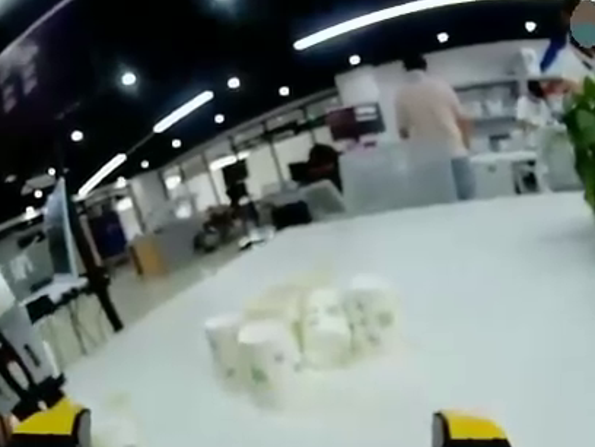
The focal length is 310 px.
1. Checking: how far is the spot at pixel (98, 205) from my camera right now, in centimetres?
473.7 centimetres
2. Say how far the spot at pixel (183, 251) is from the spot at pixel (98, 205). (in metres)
1.857 metres
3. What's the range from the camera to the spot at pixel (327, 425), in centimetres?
23.6 centimetres
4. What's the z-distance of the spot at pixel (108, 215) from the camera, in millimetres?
4797 millimetres
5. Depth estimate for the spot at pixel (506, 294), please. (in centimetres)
36.1 centimetres
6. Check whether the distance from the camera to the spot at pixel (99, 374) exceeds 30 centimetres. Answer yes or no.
Yes
